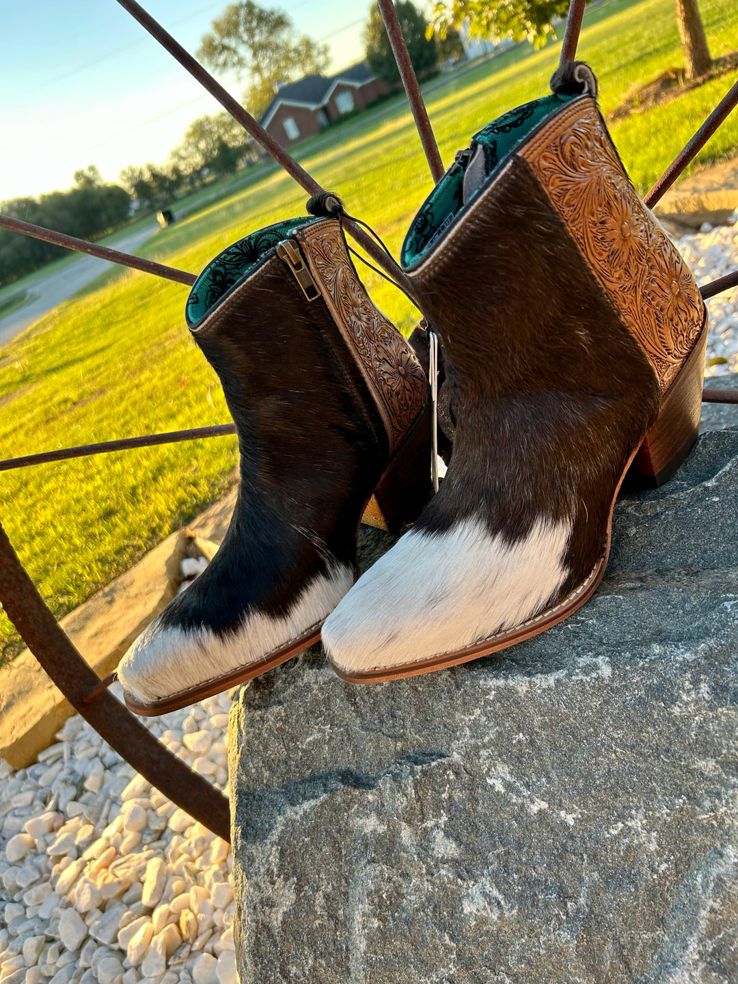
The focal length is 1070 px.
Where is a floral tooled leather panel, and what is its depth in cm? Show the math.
Location: (619, 236)
Edge pixels: (554, 118), (684, 358)
Span in the image = sqrt((684 - 554)^2 + (358 - 118)^2) = 273 px
Actual span ≈ 11.5 cm
Distance = focal length * actual span / span in the image = 1070 * 11.5 / 273 = 45.1 cm
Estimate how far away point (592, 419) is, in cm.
46.6
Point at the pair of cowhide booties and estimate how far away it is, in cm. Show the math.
Location: (512, 417)
Edge pixels: (152, 713), (630, 186)
Span in the image = sqrt((630 - 152)^2 + (713 - 186)^2) = 711 px
Actual span ≈ 31.7 cm
Distance = focal length * actual span / span in the image = 1070 * 31.7 / 711 = 47.7 cm
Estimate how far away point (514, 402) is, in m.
0.466
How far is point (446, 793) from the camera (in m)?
0.466
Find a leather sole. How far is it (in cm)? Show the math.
Location: (639, 472)
Edge pixels: (382, 682), (706, 322)
Span in the image = sqrt((706 - 382)^2 + (682 - 322)^2) = 484 px
Actual span ≈ 23.4 cm
Distance = focal length * actual span / span in the image = 1070 * 23.4 / 484 = 51.7 cm
